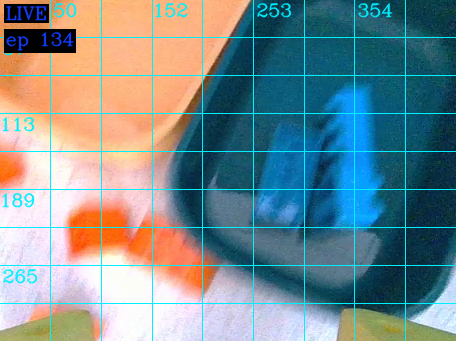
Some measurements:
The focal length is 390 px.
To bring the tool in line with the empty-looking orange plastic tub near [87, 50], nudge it left.
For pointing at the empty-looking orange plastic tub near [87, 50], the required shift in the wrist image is up.
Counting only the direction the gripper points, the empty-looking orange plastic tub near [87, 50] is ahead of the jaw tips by 10.3 inches.
